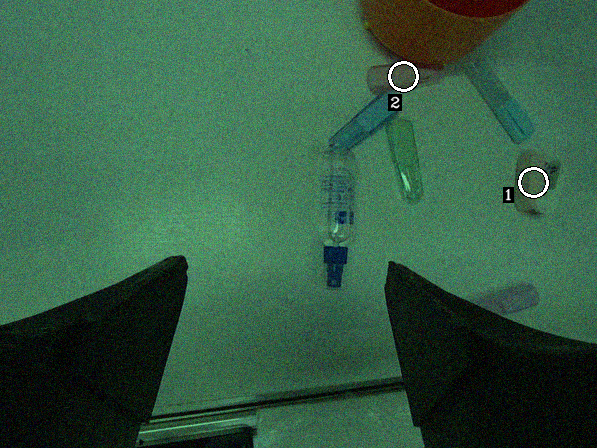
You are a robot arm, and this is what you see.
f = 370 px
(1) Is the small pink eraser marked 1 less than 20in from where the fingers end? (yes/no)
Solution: Yes.
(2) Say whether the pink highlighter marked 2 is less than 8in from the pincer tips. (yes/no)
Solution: No.
